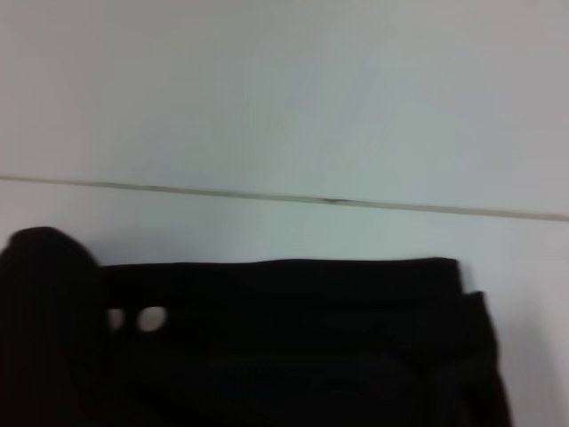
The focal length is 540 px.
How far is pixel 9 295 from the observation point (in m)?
0.220

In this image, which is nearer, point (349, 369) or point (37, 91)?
point (349, 369)

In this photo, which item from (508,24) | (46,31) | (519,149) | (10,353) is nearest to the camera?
(10,353)

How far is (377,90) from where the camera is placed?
0.362m

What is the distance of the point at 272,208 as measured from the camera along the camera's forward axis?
31.1 cm

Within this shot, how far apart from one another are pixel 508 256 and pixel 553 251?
0.022m

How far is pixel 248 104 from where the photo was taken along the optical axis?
1.212 feet

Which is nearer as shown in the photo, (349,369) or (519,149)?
(349,369)

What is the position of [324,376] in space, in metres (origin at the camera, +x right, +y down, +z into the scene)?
(0.015, 0.072, 0.241)

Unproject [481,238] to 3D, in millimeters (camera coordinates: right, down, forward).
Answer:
(99, 13, 281)

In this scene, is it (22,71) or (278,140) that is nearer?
(278,140)

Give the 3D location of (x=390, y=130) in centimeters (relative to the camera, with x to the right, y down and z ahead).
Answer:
(6.3, -5.3, 33.8)

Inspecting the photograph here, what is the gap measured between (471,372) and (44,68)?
14.86 inches

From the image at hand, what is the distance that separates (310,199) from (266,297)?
6.9 centimetres

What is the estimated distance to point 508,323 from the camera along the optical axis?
0.825 feet

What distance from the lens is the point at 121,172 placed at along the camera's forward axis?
34.4 cm

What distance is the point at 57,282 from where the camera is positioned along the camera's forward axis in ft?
0.750

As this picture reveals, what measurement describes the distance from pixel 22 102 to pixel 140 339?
235mm

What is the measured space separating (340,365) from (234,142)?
16.6 centimetres

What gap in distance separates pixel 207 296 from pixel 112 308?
0.048 m

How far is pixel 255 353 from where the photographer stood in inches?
10.02

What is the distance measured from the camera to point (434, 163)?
31.6 centimetres

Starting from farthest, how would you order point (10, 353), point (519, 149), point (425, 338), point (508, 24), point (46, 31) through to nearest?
point (46, 31), point (508, 24), point (519, 149), point (425, 338), point (10, 353)
